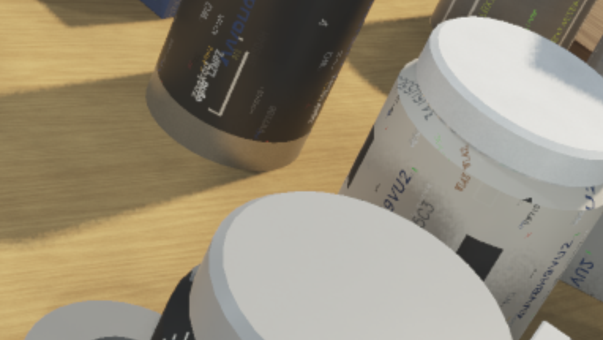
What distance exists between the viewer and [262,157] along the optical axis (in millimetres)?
517

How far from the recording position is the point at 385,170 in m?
0.410

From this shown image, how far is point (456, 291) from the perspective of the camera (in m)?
0.256

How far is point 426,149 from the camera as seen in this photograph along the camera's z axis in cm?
39.4

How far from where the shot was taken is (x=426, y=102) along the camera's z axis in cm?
39.9
